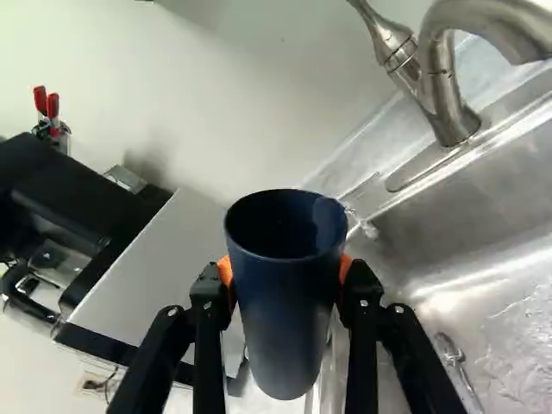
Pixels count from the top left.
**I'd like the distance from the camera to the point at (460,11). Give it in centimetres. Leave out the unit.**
12.2

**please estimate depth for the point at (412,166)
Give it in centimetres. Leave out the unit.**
36.1

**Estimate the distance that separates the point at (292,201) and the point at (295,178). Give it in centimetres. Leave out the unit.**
39.6

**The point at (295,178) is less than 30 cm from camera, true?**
no

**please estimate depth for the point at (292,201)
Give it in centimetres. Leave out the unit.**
15.8

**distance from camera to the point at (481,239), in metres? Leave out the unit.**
0.349

